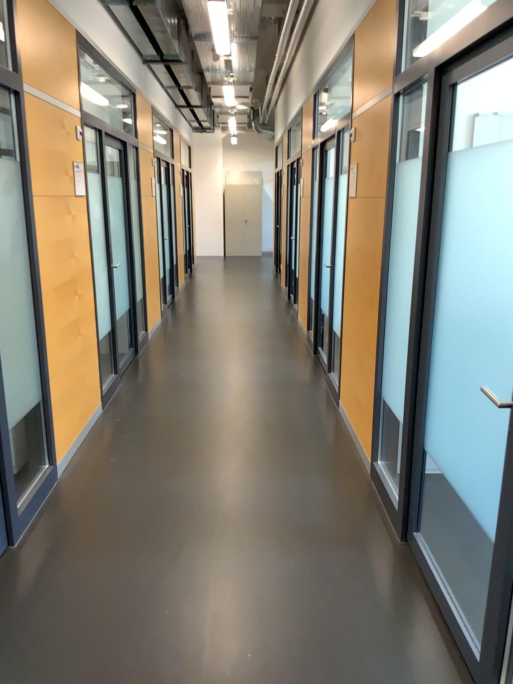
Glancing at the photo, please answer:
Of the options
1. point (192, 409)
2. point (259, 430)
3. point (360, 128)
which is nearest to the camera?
point (360, 128)

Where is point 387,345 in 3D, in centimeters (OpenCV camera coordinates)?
(70, 5, 300)

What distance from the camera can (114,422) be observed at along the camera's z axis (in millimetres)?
4023

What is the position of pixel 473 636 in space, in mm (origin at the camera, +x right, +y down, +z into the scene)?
(789, 1093, 2059)

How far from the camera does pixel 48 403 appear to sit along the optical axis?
300 cm

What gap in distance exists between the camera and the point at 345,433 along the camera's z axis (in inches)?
151

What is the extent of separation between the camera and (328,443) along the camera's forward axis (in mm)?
3684

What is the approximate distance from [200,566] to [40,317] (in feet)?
4.78

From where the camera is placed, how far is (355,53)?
353cm

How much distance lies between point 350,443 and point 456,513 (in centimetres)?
98

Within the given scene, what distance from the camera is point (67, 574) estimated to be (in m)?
2.40

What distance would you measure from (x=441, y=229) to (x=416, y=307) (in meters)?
0.33

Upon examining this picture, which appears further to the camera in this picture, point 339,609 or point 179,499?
point 179,499

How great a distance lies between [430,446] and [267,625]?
0.98m

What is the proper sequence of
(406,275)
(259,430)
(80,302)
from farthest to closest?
(259,430) > (80,302) > (406,275)

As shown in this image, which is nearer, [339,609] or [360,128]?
[339,609]

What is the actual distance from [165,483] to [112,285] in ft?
6.81

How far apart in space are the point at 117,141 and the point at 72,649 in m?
4.06

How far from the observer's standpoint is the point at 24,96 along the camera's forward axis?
2.80m

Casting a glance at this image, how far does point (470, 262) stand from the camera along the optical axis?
199cm

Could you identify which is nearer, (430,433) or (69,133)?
(430,433)

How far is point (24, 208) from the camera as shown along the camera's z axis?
2822 millimetres

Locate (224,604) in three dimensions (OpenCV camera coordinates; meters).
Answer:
(-0.12, 1.06, 2.23)
